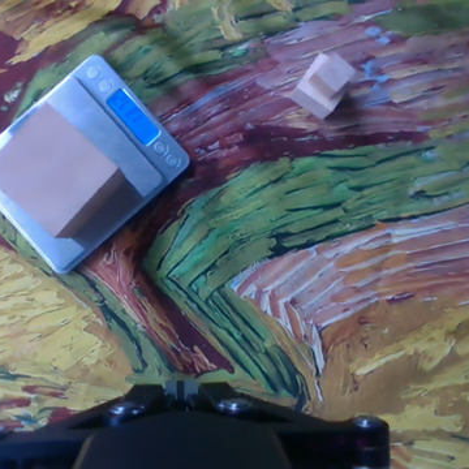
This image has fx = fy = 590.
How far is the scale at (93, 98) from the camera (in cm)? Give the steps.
Real span: about 12.5 cm
Edge pixels: (12, 223), (144, 106)
Span in the image = sqrt((144 - 12)^2 + (223 - 106)^2) = 176 px
Distance = focal length * real span / span in the image = 590 * 12.5 / 176 = 41.9 cm
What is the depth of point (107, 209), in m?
0.416
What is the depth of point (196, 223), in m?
0.427
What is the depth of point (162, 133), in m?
0.422
